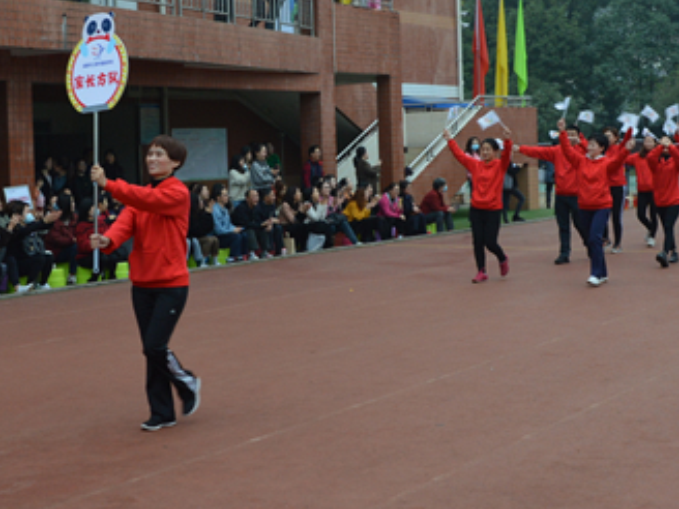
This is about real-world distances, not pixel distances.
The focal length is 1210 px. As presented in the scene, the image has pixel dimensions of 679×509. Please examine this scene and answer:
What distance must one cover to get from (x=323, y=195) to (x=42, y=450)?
47.0 ft

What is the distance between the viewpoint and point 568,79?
6050cm

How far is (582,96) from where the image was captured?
5984cm

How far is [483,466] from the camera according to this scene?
6644mm

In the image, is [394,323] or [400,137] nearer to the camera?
[394,323]

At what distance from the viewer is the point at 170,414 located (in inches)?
304

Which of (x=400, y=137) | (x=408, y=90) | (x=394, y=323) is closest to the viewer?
(x=394, y=323)

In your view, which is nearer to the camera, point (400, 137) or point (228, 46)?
point (228, 46)

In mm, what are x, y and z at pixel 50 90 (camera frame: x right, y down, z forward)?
(-5166, -2946, 21471)

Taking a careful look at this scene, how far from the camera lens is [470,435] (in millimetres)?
7345

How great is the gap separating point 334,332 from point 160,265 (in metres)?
4.13

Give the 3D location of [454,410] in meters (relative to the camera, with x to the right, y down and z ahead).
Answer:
(0.75, 1.02, 8.02)

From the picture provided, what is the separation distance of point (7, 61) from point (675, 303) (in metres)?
9.87

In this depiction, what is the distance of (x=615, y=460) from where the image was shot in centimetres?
670

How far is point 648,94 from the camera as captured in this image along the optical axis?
5926cm

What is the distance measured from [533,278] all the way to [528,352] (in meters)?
5.57

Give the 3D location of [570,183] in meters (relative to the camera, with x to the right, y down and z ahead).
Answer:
(2.95, -0.92, 15.53)

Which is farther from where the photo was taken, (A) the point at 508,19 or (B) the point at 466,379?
(A) the point at 508,19

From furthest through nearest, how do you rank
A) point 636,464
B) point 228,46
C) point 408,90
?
point 408,90
point 228,46
point 636,464

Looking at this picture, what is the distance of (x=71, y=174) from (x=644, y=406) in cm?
1491

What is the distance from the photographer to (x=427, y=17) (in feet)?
109

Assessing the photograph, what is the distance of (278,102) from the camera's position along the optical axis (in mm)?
26368

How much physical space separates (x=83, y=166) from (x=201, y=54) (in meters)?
3.67
